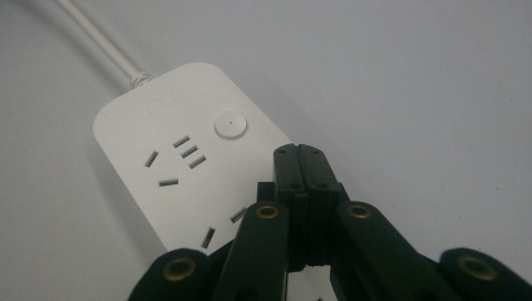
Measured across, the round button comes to 14mm.
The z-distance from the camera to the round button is 123mm.
